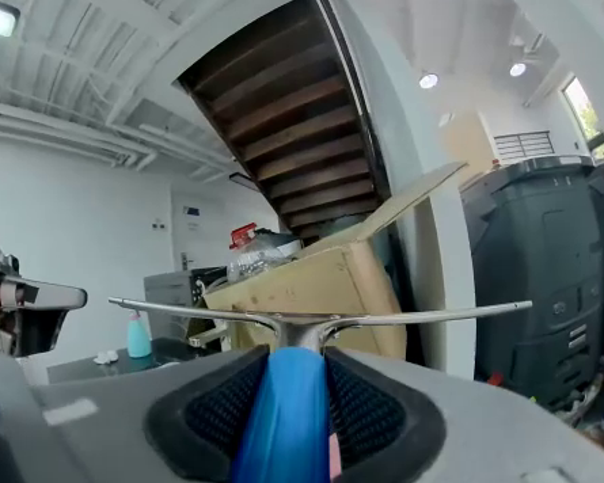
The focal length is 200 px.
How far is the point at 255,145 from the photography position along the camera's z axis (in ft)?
6.305

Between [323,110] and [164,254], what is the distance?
243.8cm

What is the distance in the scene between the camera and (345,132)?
172.9 cm

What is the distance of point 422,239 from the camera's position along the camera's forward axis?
0.796 meters

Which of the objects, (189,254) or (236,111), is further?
(189,254)

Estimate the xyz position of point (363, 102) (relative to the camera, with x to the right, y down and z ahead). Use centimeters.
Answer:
(58.0, -132.0, 170.0)

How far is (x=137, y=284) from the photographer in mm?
1922

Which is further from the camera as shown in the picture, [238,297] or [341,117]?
[341,117]

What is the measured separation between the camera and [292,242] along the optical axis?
1.665 meters

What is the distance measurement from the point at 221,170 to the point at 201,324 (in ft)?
8.677

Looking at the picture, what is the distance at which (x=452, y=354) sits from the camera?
1.627 ft

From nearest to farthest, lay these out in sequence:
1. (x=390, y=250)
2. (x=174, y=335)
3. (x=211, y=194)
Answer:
(x=174, y=335)
(x=390, y=250)
(x=211, y=194)

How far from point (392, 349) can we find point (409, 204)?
32.8cm

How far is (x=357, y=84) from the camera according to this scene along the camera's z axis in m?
1.590

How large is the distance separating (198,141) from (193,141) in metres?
0.294

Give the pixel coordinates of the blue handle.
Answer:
(285, 452)

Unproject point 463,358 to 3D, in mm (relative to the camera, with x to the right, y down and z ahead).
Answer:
(497, 355, 480)

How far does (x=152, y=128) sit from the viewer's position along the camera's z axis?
158.2 cm
